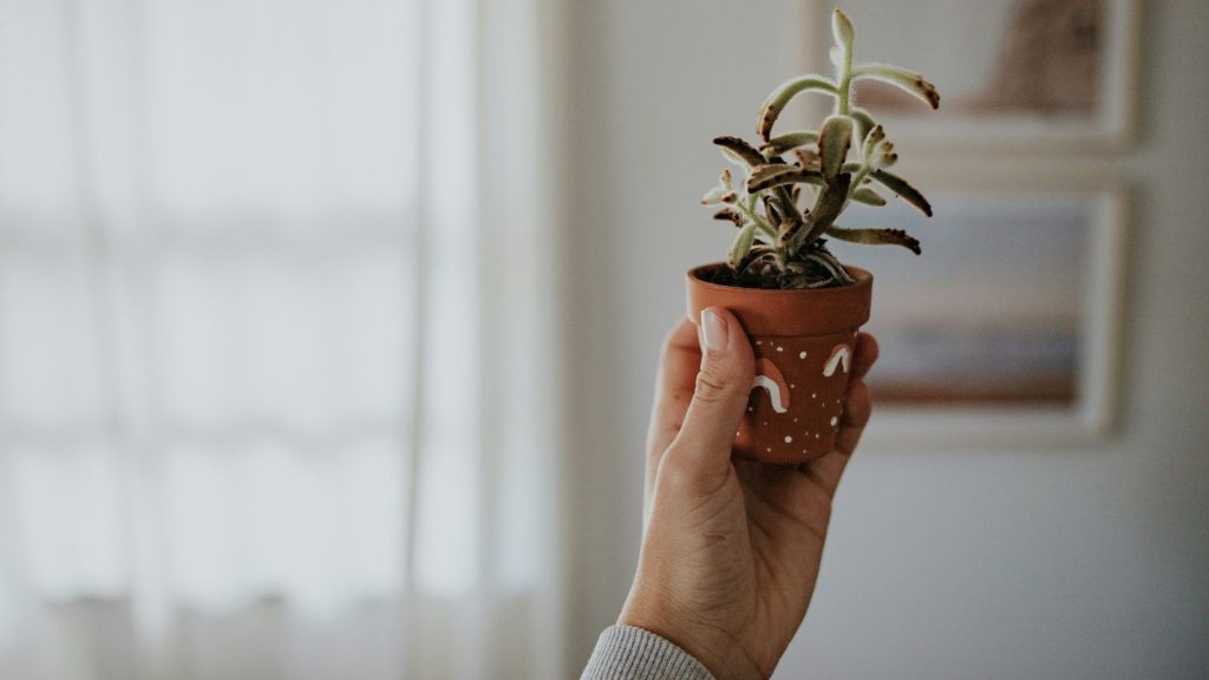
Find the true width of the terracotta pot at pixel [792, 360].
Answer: roughly 6.3 cm
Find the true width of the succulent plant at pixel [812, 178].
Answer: roughly 8.3 cm
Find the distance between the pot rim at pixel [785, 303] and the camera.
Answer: roughly 45.7 cm
